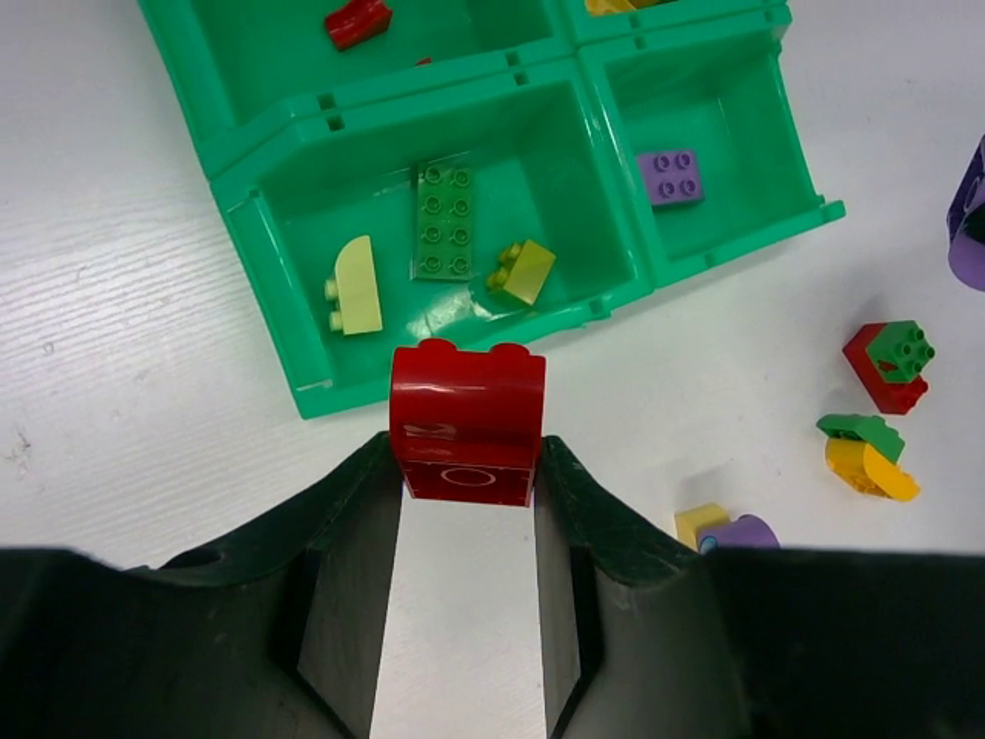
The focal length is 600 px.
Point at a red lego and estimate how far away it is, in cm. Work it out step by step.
Location: (467, 408)
Endpoints: (390, 416), (541, 426)
Span in the image = sqrt((541 - 390)**2 + (426 - 416)**2) = 151 px
Actual span ~ 3.1 cm
Depth = focal length * actual span / span in the image = 600 * 3.1 / 151 = 12.3 cm
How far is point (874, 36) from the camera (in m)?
0.45
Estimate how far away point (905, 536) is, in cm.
46.5
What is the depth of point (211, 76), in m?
0.27
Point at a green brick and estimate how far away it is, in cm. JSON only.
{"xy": [870, 430], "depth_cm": 40.9}
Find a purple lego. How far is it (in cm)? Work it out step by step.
Location: (671, 177)
Endpoints: (667, 151), (673, 203)
Span in the image = sqrt((673 - 667)**2 + (203 - 151)**2) = 52 px
Actual span ~ 3.1 cm
Depth = focal length * actual span / span in the image = 600 * 3.1 / 52 = 35.8 cm
